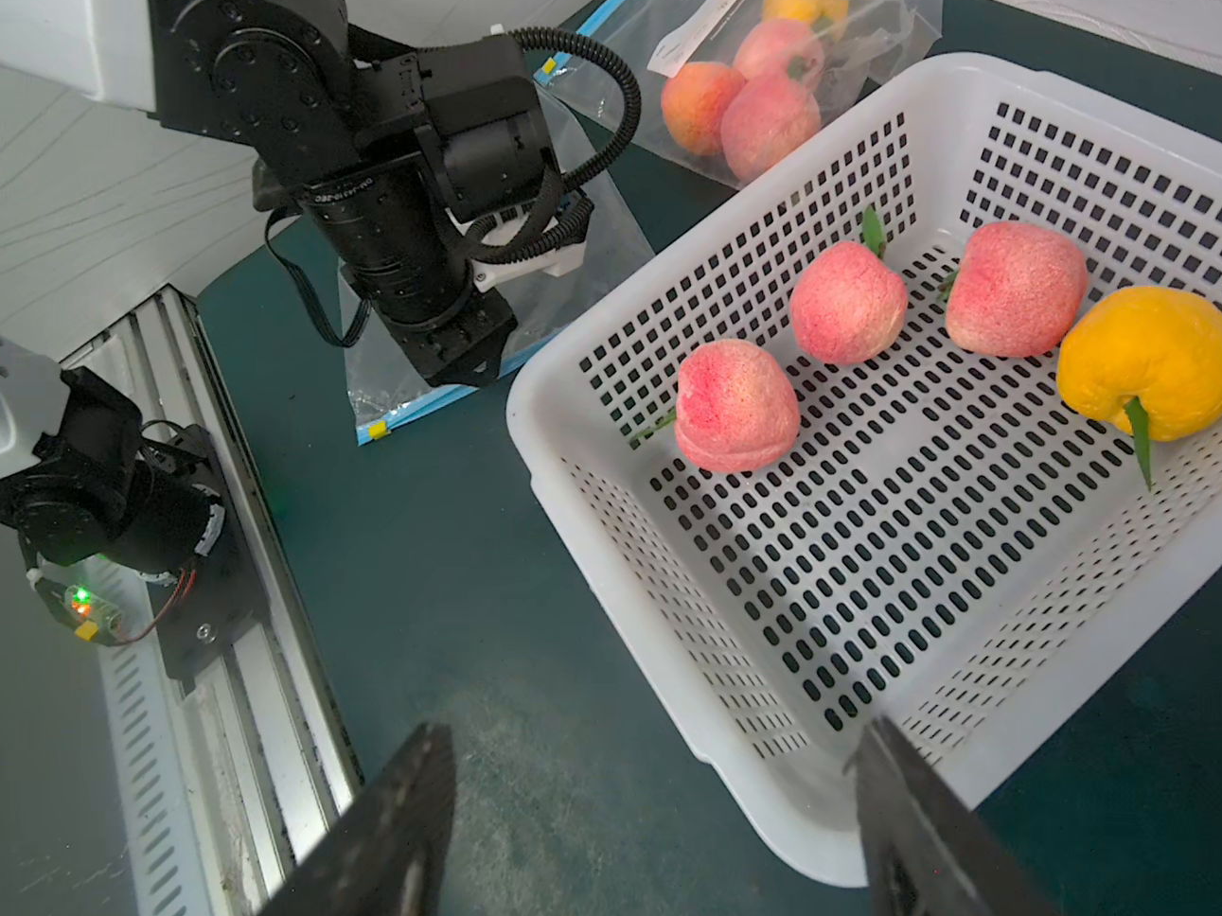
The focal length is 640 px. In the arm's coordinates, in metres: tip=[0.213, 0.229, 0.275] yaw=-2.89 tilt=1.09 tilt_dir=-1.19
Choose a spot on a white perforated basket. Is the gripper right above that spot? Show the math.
White perforated basket: at (823, 854)
Spot straight below the gripper: (751, 828)
Gap right in the image: about 0.024 m
Gap up in the image: about -0.007 m
Image right, in the arm's axes = (cos(yaw), sin(yaw)) = (cos(-2.89), sin(-2.89)) = (-0.969, -0.249)
Image up, in the arm's axes = (-sin(yaw), cos(yaw)) = (0.249, -0.969)
Move = gap right * image right + gap up * image up = 0.024 * (-0.969, -0.249) + (-0.007) * (0.249, -0.969) = (-0.025, 0.001) m
Goal = tip + move = (0.213, 0.229) + (-0.025, 0.001) = (0.188, 0.230) m
Distance to move = sqrt((-0.025)^2 + 0.001^2) = 0.025 m
Lined up (within 0.02 m)? 0.025 >= 0.02, so no
